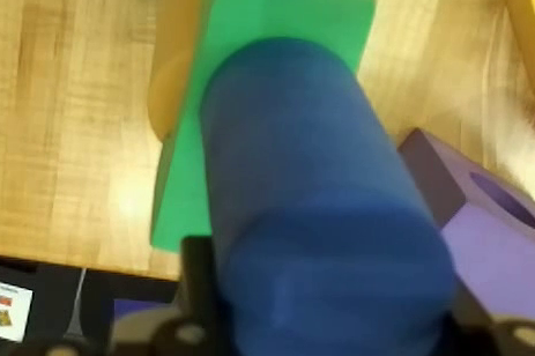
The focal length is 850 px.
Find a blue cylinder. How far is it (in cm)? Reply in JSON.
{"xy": [337, 281], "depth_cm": 13.4}
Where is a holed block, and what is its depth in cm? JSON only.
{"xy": [522, 269], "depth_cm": 34.7}
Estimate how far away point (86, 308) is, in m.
1.071
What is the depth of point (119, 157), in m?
0.417
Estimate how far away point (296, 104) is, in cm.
16.5
